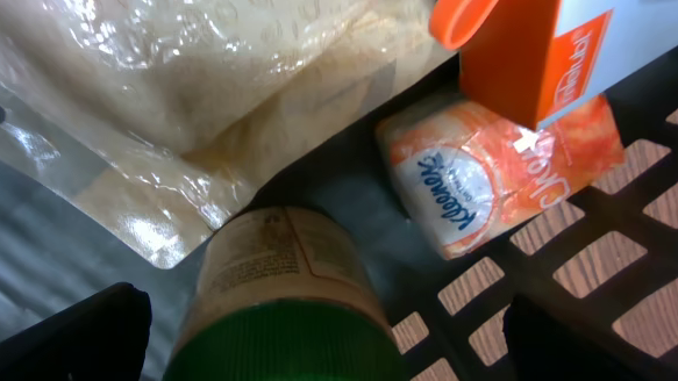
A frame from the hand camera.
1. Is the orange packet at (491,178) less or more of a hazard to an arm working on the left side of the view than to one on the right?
Less.
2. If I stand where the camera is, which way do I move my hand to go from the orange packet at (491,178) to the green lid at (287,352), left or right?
Left.
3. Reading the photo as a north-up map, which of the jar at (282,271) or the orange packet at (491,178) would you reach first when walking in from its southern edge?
The jar.
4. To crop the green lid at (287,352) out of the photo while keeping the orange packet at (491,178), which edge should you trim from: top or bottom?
Bottom.
